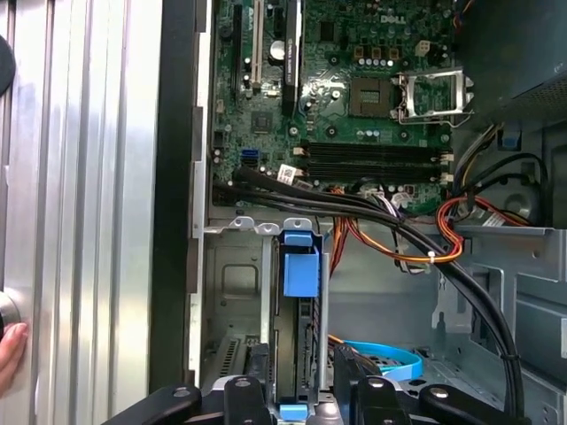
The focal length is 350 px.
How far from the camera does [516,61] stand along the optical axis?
27.8 cm

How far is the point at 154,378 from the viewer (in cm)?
19.3

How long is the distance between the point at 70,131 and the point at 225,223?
0.190m

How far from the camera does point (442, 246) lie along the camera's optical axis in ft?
1.139

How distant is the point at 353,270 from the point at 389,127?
6.04 inches

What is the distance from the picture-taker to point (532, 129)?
36.5 centimetres

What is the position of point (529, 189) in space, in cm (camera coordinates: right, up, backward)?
(26.5, 3.0, -37.3)

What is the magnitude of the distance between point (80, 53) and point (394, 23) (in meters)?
0.332

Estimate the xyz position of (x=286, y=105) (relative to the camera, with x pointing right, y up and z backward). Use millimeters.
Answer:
(3, 95, -301)

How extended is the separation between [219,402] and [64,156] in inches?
13.96

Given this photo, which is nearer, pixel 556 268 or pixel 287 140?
pixel 556 268

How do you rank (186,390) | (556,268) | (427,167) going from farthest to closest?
1. (427,167)
2. (556,268)
3. (186,390)

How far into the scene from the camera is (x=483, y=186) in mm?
368

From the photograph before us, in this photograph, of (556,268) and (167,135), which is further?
(556,268)

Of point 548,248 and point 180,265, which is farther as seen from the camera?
point 548,248

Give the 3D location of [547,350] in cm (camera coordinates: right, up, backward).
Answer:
(17.3, -8.8, -22.7)

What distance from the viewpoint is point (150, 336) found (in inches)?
7.67

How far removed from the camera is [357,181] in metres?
0.348

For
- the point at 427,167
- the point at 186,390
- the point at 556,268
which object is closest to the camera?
the point at 186,390

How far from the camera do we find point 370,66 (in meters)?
0.360

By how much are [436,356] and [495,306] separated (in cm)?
14.0

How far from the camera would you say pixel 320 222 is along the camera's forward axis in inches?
12.12

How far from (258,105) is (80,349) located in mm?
314
